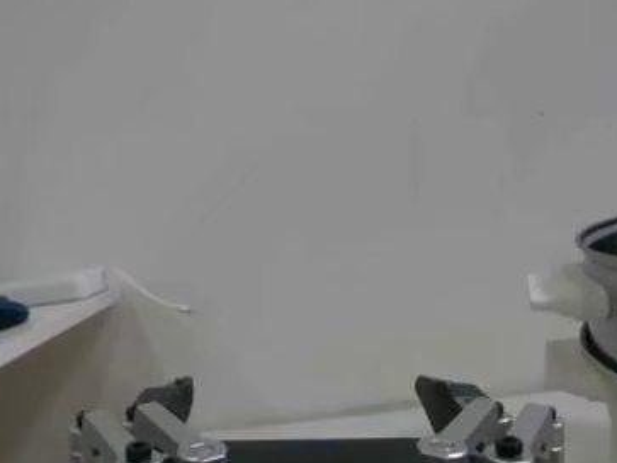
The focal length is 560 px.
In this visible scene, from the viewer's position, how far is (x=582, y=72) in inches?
25.25

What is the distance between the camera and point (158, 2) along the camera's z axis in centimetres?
67.2

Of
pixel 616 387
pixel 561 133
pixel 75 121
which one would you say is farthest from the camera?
pixel 75 121

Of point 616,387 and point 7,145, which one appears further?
point 7,145

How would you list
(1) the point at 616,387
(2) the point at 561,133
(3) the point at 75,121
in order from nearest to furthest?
(1) the point at 616,387 < (2) the point at 561,133 < (3) the point at 75,121

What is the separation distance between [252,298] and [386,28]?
35.8cm

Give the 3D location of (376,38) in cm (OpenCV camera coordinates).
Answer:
(7.7, -22.1, 65.6)

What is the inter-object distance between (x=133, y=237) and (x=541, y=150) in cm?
50.1

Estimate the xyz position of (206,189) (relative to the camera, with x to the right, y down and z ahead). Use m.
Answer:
(-0.127, -0.051, 0.690)

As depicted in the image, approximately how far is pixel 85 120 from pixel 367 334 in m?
0.44

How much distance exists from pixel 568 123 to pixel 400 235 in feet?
0.73

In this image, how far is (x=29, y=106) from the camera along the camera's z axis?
27.43 inches

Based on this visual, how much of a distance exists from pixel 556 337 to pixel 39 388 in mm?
674

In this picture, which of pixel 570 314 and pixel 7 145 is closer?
pixel 570 314

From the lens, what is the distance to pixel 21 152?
0.70 meters

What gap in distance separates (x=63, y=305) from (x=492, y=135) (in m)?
0.53

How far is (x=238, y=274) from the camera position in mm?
699

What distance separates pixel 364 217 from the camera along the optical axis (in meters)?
0.68

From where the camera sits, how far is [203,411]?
2.373ft

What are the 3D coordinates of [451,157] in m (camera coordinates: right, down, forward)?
(0.165, -0.085, 0.663)

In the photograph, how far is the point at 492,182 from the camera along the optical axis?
26.07 inches

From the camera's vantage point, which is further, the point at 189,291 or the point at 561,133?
the point at 189,291

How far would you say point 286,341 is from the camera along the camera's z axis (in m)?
0.70
